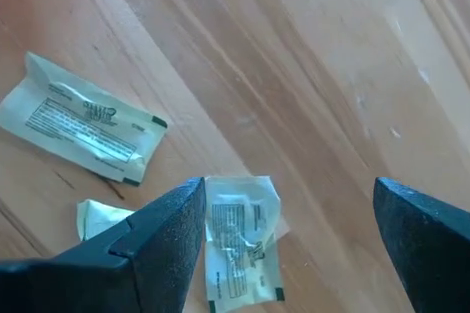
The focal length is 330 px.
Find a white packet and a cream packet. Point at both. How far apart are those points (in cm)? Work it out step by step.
White packet: pixel (56, 111), depth: about 13.3 cm
Cream packet: pixel (99, 216), depth: about 13.7 cm
Difference in the image plane: about 4.7 cm
Depth difference = 13.7 - 13.3 = 0.4 cm
Distance = sqrt(difference in the image plane^2 + depth difference^2) = sqrt(4.7^2 + 0.4^2) = 4.7 cm
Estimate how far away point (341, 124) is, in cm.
14.6
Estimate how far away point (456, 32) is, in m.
0.147
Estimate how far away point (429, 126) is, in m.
0.149
